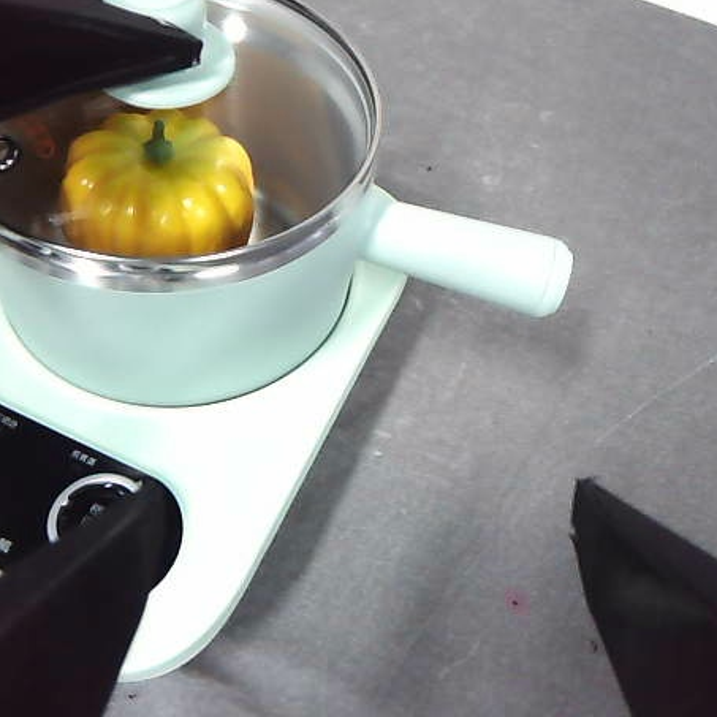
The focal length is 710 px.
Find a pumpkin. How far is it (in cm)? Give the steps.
Position in the image: (159, 195)
Opposite edges: (60, 192), (252, 175)
Apparent size = sqrt((252 - 60)^2 + (192 - 175)^2) = 193 px
Real size: about 7.7 cm
Depth = focal length * real size / apparent size = 710 * 7.7 / 193 = 28.3 cm
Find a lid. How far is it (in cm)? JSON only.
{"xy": [299, 106], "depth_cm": 29.7}
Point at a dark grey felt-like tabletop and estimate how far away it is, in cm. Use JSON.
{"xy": [670, 195], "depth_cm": 48.5}
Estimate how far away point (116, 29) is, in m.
0.204
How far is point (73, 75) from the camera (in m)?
0.206
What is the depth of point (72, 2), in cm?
19.7
